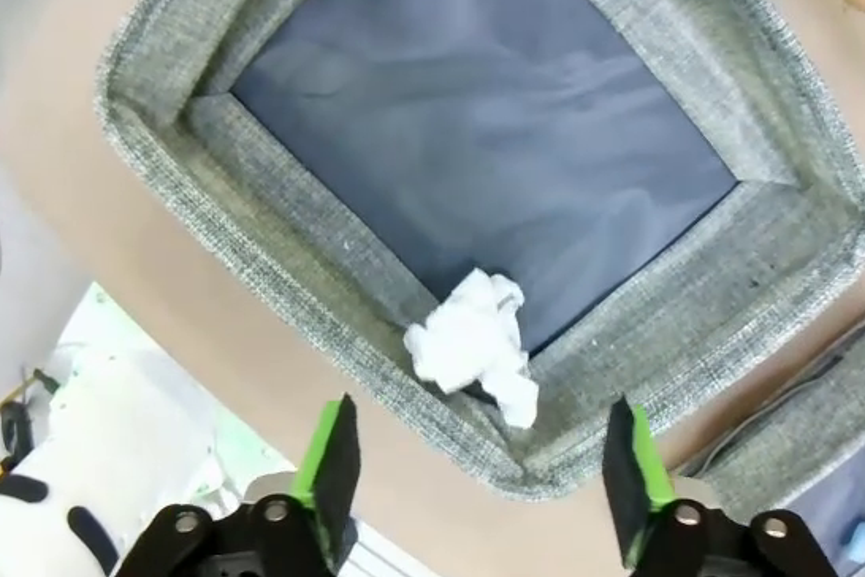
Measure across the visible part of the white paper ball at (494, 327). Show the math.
Physical span ≈ 5.7 cm
Edge pixels: (463, 388), (517, 285)
Span in pixels = √((517 - 463)² + (388 - 285)²) = 116 px
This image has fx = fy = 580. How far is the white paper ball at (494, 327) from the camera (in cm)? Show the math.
Distance from the camera = focal length × physical span / span in pixels = 580 × 5.7 / 116 = 28.5 cm
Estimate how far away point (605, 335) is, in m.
0.293
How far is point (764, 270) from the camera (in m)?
0.243
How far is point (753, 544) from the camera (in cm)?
8.9
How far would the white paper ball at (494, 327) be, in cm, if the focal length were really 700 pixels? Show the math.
Distance from the camera = focal length × physical span / span in pixels = 700 × 5.7 / 116 = 34.4 cm
